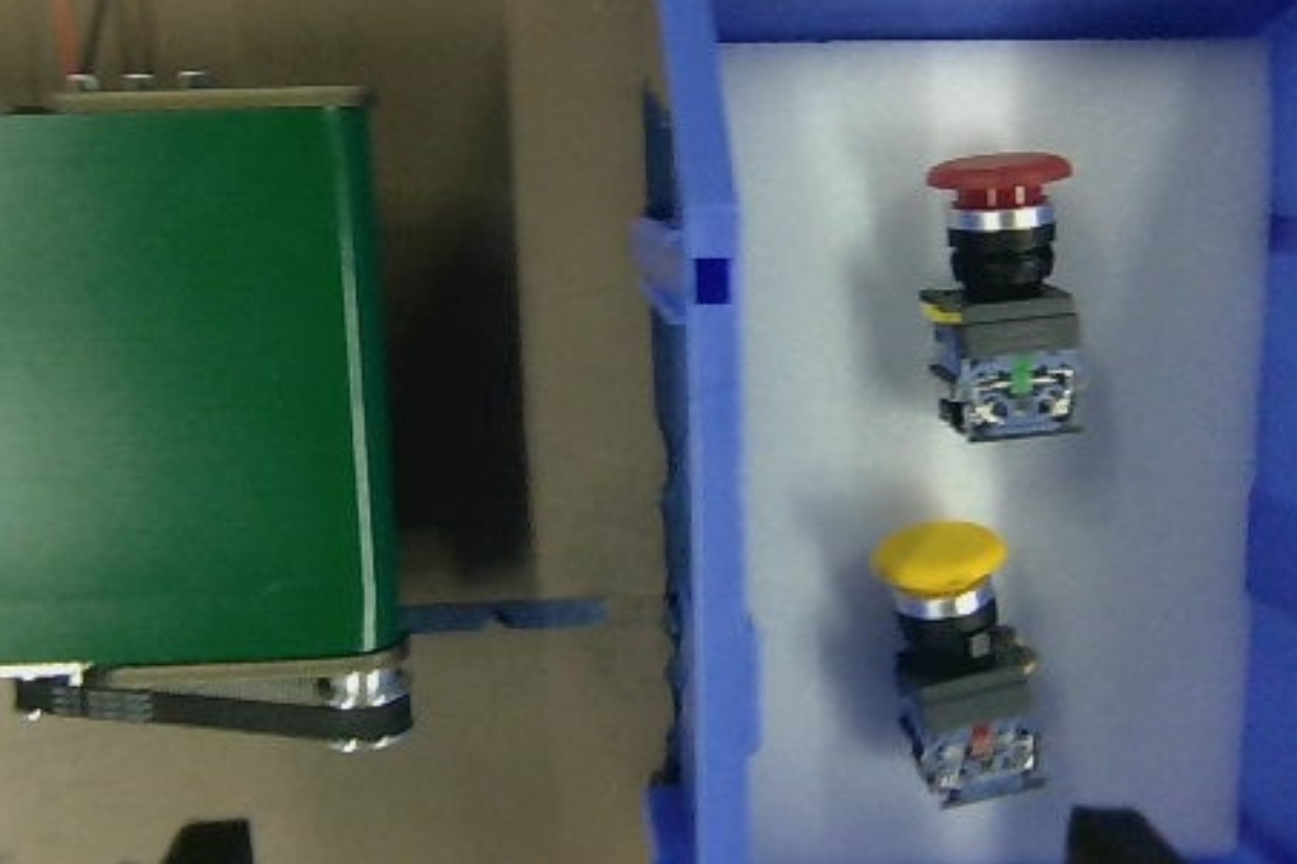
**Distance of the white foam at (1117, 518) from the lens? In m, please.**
About 0.409 m

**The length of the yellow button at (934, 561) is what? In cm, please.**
About 3.7 cm

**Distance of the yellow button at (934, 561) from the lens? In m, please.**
About 0.381 m

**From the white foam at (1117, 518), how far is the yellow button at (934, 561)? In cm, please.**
About 7.0 cm

